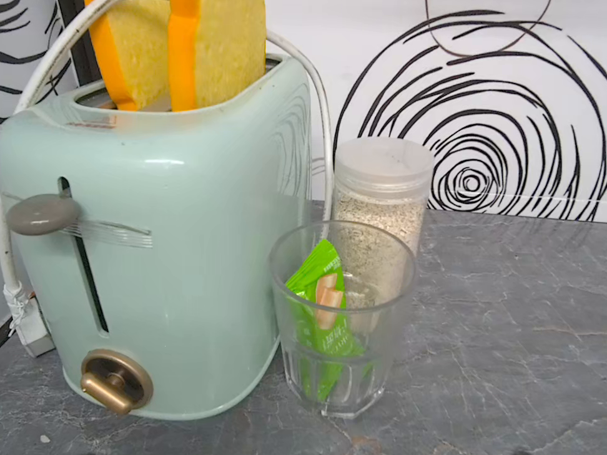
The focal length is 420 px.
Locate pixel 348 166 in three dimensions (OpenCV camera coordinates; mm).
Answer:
(28, -36, 265)

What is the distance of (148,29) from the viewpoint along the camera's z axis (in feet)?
0.833

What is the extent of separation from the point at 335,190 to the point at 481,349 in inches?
6.05

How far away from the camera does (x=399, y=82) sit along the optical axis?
47.2 centimetres

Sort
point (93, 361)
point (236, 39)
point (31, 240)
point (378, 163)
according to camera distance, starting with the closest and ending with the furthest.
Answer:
point (31, 240) → point (93, 361) → point (236, 39) → point (378, 163)

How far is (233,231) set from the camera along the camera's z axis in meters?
0.202

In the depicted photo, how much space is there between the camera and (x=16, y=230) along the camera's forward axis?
0.156 meters

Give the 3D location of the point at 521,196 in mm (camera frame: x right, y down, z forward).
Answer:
(260, -34, 506)

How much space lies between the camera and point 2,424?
25.2 cm

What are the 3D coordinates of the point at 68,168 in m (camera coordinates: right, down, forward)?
(-0.098, -0.023, 0.174)

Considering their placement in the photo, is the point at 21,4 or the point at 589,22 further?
the point at 589,22

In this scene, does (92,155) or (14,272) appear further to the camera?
(14,272)

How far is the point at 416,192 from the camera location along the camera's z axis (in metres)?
0.268

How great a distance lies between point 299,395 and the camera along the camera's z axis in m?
0.265

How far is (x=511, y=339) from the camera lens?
1.030ft

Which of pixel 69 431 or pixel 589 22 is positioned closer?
pixel 69 431

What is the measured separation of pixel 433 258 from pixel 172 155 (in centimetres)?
29.2

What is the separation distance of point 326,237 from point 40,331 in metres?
0.199

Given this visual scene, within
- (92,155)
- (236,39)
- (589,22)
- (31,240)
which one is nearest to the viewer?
(92,155)

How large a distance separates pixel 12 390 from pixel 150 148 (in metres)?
0.206

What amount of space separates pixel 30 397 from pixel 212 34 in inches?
9.50

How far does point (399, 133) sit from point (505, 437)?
1.084 ft

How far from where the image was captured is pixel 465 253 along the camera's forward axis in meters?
0.406
